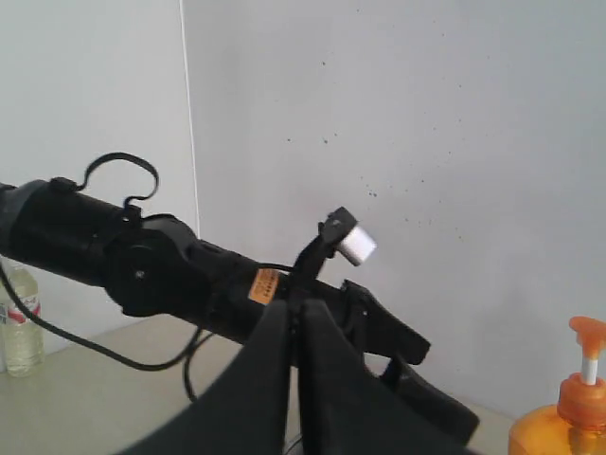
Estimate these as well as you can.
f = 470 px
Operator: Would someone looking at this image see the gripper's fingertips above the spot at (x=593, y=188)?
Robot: no
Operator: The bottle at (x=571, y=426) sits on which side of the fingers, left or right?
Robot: right
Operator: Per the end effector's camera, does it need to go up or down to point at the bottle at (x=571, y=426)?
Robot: down
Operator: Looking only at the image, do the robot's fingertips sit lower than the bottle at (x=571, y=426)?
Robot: no
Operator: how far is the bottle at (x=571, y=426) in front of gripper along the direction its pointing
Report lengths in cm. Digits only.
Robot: 16.6
